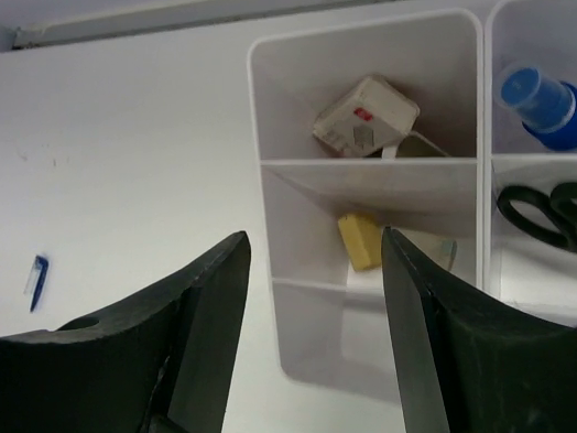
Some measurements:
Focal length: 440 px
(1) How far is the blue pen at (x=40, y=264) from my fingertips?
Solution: About 0.374 meters.
